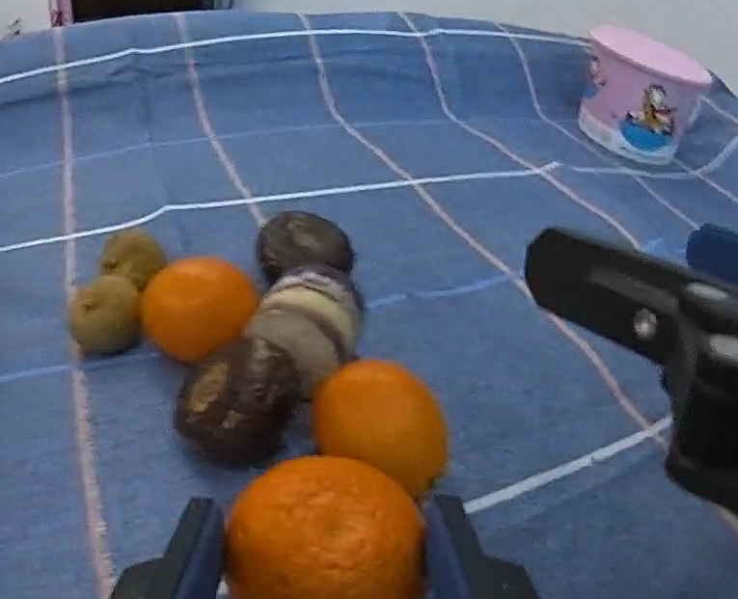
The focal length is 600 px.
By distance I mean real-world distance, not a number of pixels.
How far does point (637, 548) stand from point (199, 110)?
1.135 feet

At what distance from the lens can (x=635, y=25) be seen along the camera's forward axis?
97.5 centimetres

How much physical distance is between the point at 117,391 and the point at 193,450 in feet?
0.120

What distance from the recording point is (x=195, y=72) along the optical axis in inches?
14.49

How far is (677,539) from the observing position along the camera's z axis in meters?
0.152

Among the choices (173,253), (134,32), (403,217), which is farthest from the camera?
(134,32)

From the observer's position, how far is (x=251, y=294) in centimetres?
18.9

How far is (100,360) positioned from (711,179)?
1.475 ft

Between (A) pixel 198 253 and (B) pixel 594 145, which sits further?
(B) pixel 594 145

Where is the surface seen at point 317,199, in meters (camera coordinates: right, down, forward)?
(-0.025, -0.050, 0.291)

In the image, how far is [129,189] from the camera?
284 mm

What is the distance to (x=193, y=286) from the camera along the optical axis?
0.592ft

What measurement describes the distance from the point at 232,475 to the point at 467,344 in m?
0.099

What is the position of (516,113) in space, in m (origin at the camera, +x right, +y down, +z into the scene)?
(0.119, -0.150, 0.447)

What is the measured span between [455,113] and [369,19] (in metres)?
0.101

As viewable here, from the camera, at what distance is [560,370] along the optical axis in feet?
0.680

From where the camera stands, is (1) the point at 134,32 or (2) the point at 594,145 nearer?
(1) the point at 134,32

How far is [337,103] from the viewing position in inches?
15.69

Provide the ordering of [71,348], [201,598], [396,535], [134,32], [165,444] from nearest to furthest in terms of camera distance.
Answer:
[201,598]
[396,535]
[165,444]
[71,348]
[134,32]

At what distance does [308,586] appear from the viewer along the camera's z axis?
101 mm

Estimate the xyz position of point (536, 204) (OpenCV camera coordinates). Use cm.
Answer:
(9.2, -5.3, 31.3)

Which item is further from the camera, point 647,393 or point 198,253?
point 198,253

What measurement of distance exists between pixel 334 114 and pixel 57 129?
7.23 inches
